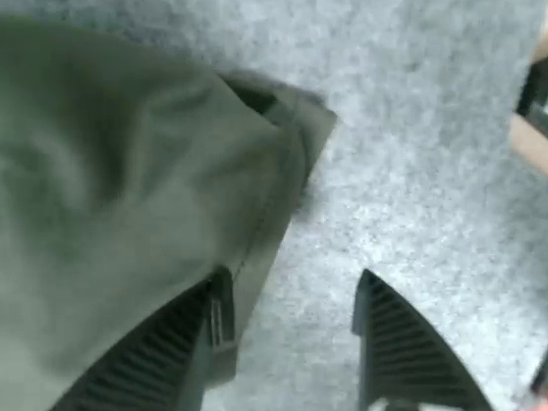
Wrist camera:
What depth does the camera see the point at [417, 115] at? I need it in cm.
13 centimeters
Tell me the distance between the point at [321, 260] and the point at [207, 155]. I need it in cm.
6 centimeters
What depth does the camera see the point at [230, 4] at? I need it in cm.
11 centimeters
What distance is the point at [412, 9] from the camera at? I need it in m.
0.11 meters
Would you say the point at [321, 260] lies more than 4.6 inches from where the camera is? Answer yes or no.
yes
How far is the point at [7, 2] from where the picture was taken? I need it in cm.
10 centimeters
